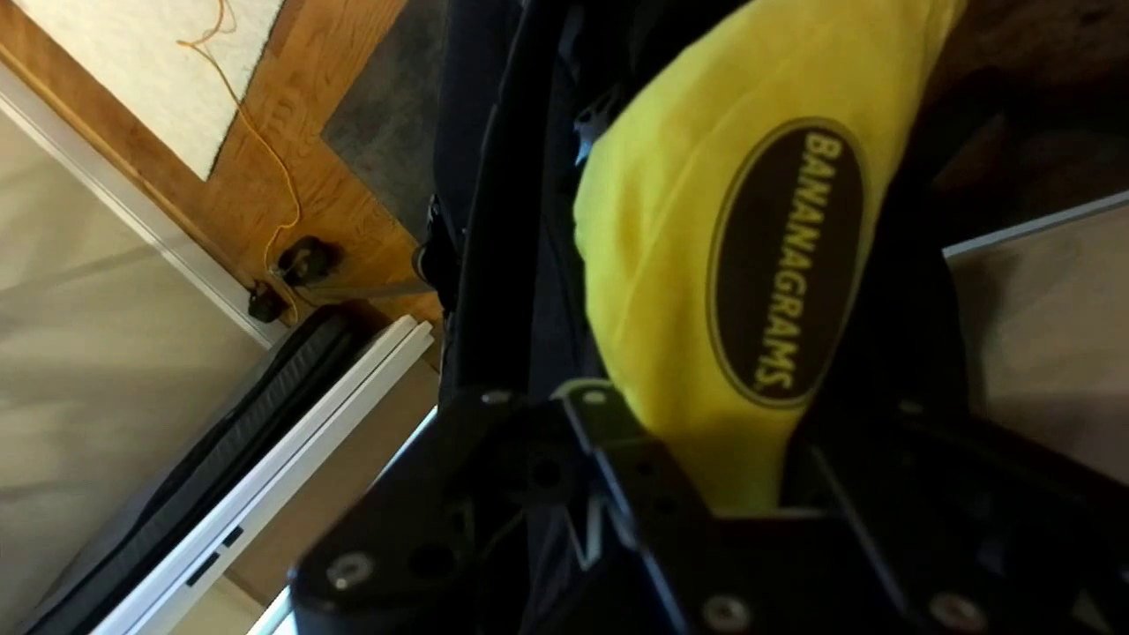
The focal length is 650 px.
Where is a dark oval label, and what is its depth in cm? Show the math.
Location: (786, 236)
Edge pixels: (761, 404), (805, 120)
Size in pixels = √((805 − 761)² + (404 − 120)²) = 287 px
Actual size ≈ 4.9 cm
Distance from the camera = focal length × actual size / size in pixels = 650 × 4.9 / 287 = 11.1 cm
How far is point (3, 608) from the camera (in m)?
2.352
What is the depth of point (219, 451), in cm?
221.2
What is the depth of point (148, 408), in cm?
280.0
